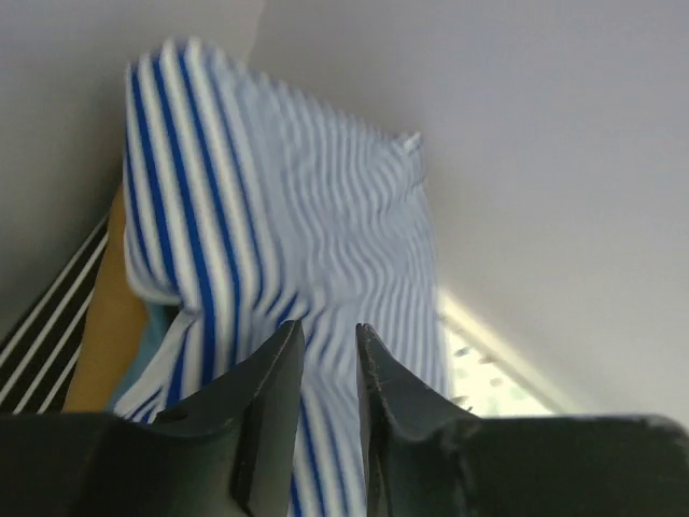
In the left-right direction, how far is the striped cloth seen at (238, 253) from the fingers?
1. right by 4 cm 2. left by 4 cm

2

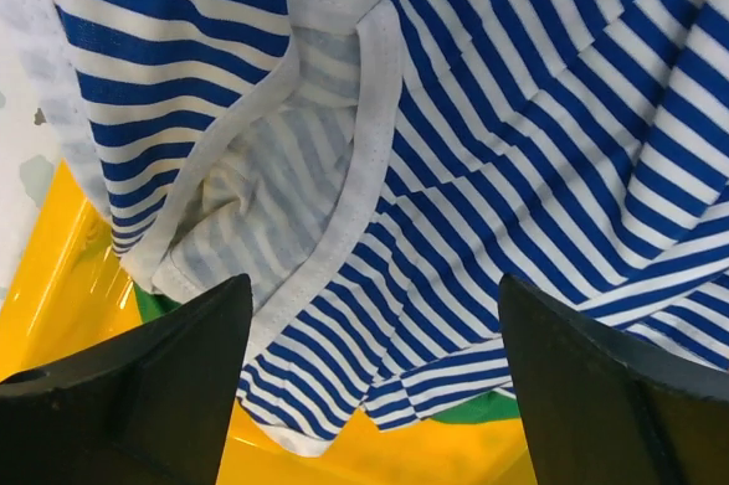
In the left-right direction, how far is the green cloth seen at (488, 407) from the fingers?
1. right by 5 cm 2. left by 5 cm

1

